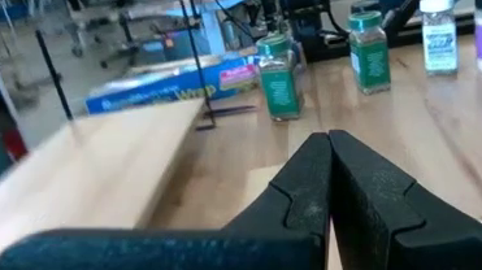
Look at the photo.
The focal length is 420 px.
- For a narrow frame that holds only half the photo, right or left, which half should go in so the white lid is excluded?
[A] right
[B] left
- B
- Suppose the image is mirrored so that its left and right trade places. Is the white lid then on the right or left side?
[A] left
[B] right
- A
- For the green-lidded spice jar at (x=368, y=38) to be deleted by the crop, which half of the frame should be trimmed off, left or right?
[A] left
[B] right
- B
